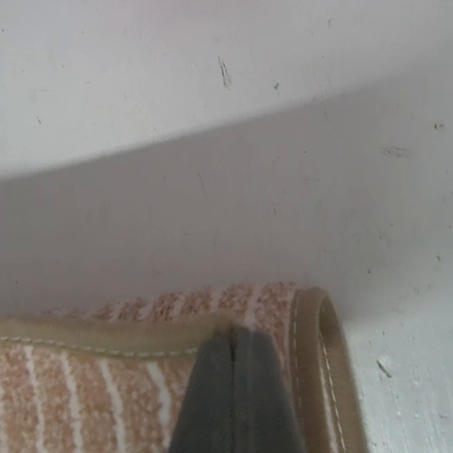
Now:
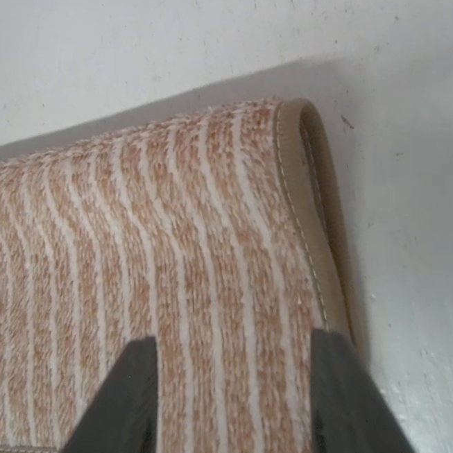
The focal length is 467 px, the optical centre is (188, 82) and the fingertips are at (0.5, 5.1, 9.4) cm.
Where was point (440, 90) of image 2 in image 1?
out of view
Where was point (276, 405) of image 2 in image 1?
out of view
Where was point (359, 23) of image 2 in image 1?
[396, 256]
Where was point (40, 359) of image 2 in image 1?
out of view
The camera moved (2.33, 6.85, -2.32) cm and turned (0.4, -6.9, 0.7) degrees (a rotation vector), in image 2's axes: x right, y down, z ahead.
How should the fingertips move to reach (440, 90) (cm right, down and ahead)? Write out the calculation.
Same point in image 1: out of view, so can't triangulate
Estimated depth ≈ 14.3 cm
Right of the camera = (x - centre x) · depth / focal length = (440 - 188) · 14.3 / 467 = 7.7 cm
Down from the camera = (y - centre y) · depth / focal length = (90 - 82) · 14.3 / 467 = 0.2 cm
From the fingertips = (right, down, depth) - fingertips = (7.7, 0.2, 14.3) - (0.5, 5.1, 9.4) = (7.2, -4.9, 4.9) cm
Between the fingers? no
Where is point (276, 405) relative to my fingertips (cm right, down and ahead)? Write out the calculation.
Same point in image 1: out of view, so can't triangulate
Estimated depth ≈ 15.1 cm
Right of the camera ≈ 2.8 cm
Down from the camera ≈ 9.7 cm
From the fingertips = (right, down, depth) - fingertips = (2.8, 9.7, 15.1) - (0.5, 5.1, 9.4) = (2.3, 4.6, 5.7) cm
Between the fingers? no
